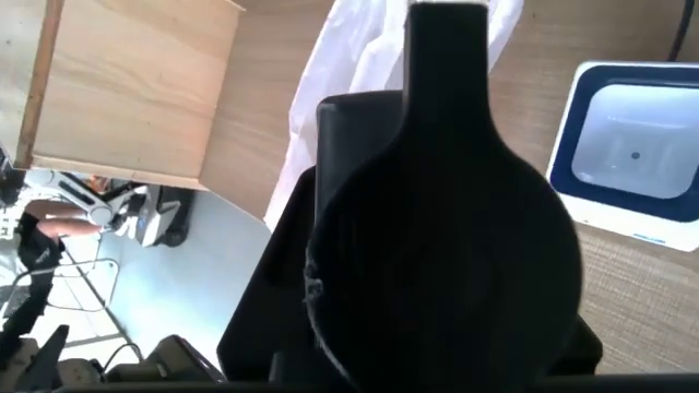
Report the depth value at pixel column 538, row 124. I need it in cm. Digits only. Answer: 32.0
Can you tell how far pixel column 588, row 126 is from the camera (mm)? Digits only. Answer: 249
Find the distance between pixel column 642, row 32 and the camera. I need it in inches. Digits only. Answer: 11.1
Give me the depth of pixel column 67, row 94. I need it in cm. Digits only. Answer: 49.8
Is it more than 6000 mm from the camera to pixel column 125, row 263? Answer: No.
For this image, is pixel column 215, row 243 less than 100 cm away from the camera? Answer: No.
